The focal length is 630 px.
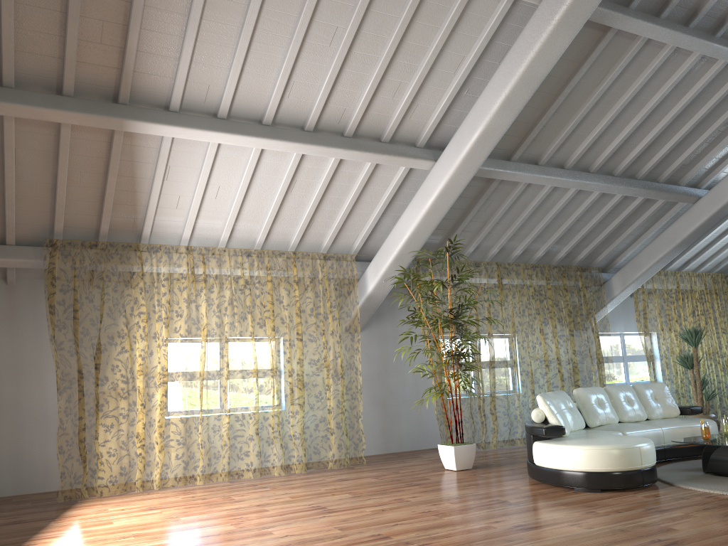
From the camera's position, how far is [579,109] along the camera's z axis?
698 cm

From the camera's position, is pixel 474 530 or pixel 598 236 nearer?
pixel 474 530

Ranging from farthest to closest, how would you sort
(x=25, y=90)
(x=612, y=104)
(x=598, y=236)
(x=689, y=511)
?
(x=598, y=236) > (x=612, y=104) > (x=25, y=90) > (x=689, y=511)

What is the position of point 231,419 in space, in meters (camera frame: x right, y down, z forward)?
(-2.71, 2.99, 12.88)

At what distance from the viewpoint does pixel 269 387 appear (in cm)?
1293

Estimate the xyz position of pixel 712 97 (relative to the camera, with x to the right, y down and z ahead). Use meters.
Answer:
(4.09, -2.06, 7.40)

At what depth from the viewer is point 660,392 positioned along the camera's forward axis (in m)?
7.34

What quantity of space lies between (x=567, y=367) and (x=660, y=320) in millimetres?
7273

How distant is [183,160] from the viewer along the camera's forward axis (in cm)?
614

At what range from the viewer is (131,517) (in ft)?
16.7

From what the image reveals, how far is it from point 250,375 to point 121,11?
9128 millimetres

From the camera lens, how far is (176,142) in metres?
5.95

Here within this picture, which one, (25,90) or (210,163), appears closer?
(25,90)

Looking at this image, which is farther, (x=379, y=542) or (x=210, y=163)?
(x=210, y=163)

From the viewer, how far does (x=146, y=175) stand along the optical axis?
619 centimetres

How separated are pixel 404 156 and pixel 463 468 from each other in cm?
336

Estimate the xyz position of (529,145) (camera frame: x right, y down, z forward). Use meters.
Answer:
(1.91, -1.47, 7.28)

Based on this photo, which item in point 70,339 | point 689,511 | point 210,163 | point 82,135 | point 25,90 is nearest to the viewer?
point 689,511

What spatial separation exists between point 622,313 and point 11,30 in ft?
33.0

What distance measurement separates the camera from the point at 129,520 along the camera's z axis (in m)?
5.01

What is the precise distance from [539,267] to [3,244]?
403 inches

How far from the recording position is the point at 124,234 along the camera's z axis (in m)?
6.79

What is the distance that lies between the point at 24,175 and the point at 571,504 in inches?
216
